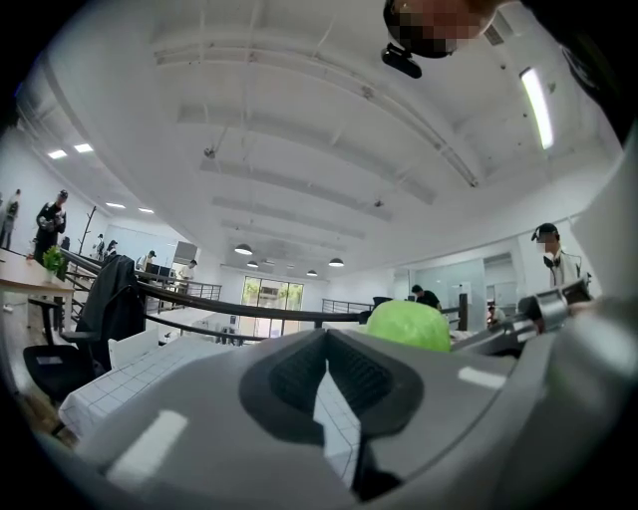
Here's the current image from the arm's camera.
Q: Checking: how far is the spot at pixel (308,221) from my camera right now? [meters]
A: 4.562
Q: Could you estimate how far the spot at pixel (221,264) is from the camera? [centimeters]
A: 573.2
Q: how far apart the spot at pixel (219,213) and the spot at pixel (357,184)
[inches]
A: 164.7
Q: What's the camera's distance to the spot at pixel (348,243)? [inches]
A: 222.8
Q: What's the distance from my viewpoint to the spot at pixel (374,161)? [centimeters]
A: 255.7
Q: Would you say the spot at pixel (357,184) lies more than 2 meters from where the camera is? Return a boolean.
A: True
